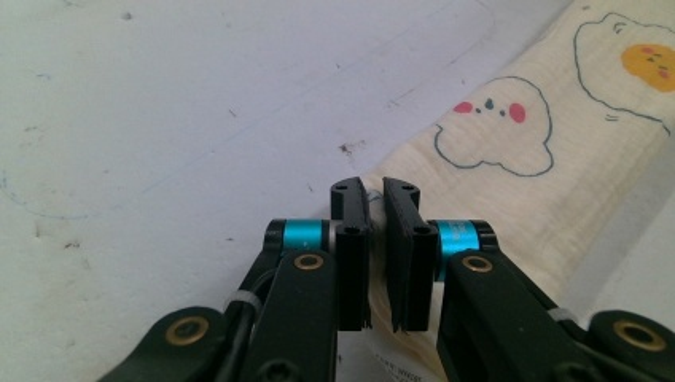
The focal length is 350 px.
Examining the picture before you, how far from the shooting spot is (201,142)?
0.157 meters

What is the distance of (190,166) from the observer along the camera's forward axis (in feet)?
0.488

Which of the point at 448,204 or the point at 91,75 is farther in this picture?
the point at 91,75

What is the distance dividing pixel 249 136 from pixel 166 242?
60mm

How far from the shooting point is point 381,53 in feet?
0.670

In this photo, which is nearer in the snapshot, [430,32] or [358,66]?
[358,66]

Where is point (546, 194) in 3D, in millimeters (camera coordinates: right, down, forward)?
(84, 2, 136)

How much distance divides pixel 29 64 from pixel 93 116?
0.054 metres

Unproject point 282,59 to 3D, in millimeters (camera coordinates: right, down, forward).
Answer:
(-30, -73, 193)

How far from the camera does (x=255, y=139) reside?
0.525ft

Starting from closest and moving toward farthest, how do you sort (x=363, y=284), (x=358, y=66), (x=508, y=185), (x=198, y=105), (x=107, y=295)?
1. (x=363, y=284)
2. (x=107, y=295)
3. (x=508, y=185)
4. (x=198, y=105)
5. (x=358, y=66)

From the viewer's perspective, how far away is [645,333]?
0.055m

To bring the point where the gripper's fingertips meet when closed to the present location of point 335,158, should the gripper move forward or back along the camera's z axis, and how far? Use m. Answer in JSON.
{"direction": "forward", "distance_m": 0.046}

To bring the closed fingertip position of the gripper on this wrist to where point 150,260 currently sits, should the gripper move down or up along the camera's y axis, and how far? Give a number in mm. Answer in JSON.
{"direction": "down", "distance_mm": 19}

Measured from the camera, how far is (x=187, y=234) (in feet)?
0.432

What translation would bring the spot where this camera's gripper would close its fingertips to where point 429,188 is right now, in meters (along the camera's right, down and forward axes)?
(0.026, -0.007, 0.024)

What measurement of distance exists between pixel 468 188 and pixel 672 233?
3.94 inches

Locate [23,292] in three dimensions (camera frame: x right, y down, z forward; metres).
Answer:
(-0.105, 0.034, 0.115)

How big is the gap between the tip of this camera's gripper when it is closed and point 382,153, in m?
0.056

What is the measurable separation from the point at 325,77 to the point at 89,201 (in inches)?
4.91

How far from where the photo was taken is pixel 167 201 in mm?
139

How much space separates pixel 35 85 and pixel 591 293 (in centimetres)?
26.1

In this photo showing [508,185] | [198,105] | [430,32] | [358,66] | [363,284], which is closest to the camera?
[363,284]

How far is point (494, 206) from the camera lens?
0.430 ft

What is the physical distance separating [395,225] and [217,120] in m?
0.113

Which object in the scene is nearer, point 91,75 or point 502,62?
point 91,75

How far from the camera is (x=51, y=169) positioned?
5.58 inches
